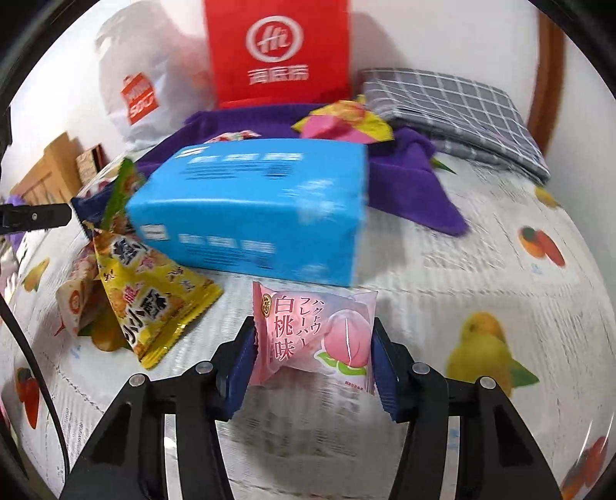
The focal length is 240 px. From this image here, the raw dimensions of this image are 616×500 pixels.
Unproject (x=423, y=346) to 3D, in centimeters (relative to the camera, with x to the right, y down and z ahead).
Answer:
(6.1, 4.7, 11.5)

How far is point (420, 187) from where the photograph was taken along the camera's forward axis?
0.166 metres

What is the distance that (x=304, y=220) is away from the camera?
109 millimetres

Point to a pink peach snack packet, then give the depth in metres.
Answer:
(314, 335), 0.102 metres

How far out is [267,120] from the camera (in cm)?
32.6

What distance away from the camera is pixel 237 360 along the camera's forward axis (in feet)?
0.254

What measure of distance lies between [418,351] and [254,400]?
9.0cm

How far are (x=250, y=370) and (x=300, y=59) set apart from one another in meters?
0.392

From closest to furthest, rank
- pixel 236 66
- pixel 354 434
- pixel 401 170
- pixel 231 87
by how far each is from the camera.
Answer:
pixel 354 434 < pixel 401 170 < pixel 236 66 < pixel 231 87

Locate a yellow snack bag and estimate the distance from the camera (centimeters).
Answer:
[150,304], 10.4 centimeters

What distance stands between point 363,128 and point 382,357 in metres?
0.229

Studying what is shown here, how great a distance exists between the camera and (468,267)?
0.489 feet

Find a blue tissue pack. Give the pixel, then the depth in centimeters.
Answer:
(250, 215), 11.3 centimeters

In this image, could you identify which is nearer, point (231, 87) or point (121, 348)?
point (121, 348)

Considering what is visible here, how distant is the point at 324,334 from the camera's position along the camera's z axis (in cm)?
10.1

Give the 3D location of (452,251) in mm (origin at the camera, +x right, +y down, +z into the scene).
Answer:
(107, -8, 160)

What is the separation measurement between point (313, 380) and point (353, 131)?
9.19 inches

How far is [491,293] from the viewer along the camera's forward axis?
0.438 feet

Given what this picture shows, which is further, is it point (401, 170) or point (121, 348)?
point (401, 170)

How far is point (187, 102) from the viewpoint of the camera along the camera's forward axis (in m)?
0.309
